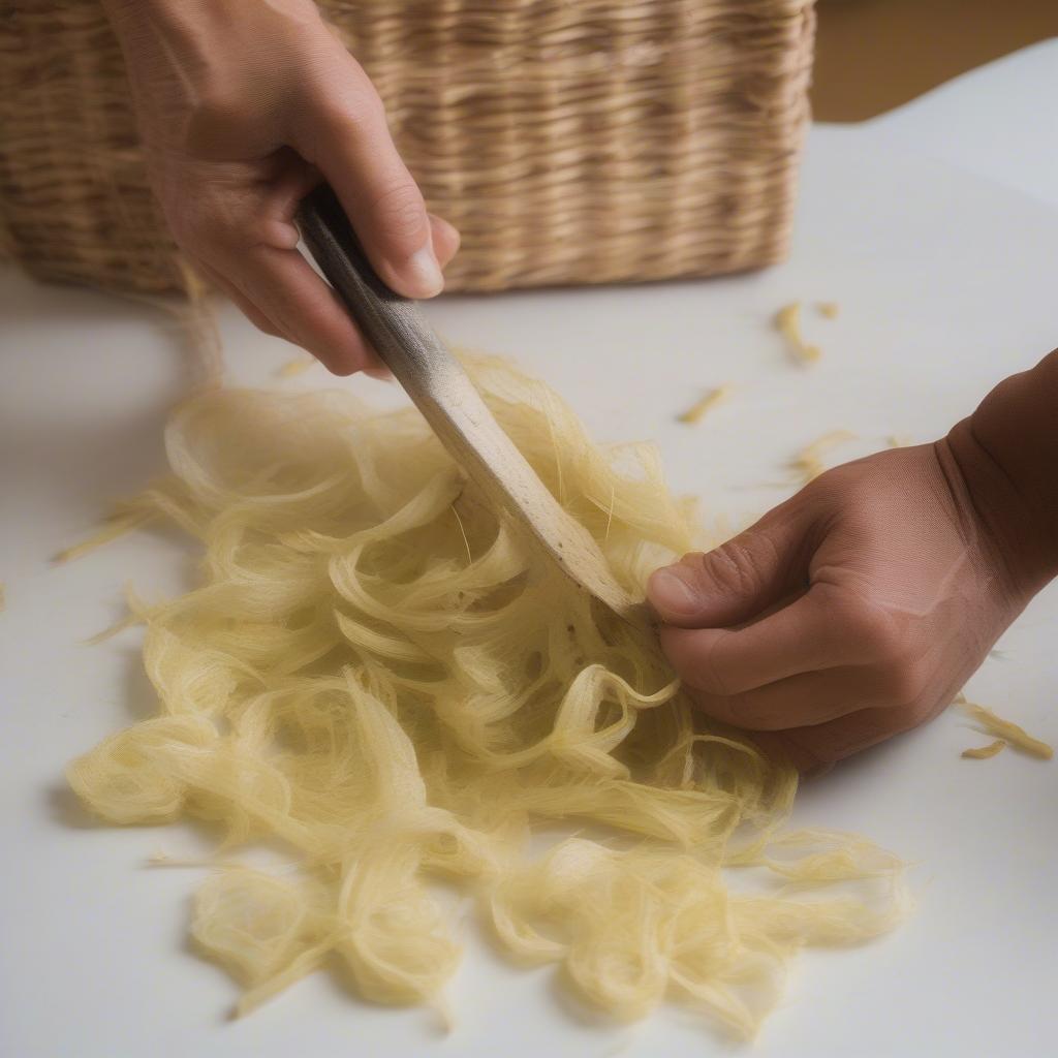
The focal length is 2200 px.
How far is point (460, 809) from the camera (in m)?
0.650
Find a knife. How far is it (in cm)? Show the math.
Pixel: (456, 403)
Edge pixels: (301, 204), (636, 625)
Apparent size = sqrt((636 - 301)^2 + (625 - 204)^2) = 538 px
Physical size ≈ 16.7 cm
Distance = focal length * physical size / apparent size = 2200 * 16.7 / 538 = 68.3 cm
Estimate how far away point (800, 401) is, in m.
0.803
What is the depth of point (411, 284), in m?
0.700
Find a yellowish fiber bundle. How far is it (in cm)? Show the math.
Pixel: (456, 722)
Edge pixels: (132, 500), (786, 958)
Apparent size = sqrt((786 - 132)^2 + (958 - 500)^2) = 798 px
Physical size ≈ 23.9 cm
Distance = focal length * physical size / apparent size = 2200 * 23.9 / 798 = 65.9 cm
